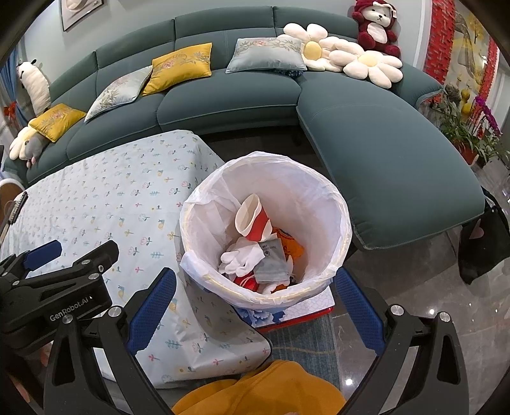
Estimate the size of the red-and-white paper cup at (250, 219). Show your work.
True span ≈ 8.9 cm
Edge pixels: (242, 203), (261, 241)
Apparent span = sqrt((261 - 242)^2 + (241 - 203)^2) = 42 px
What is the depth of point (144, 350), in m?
0.190
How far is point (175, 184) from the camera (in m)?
0.359
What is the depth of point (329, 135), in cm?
57.2
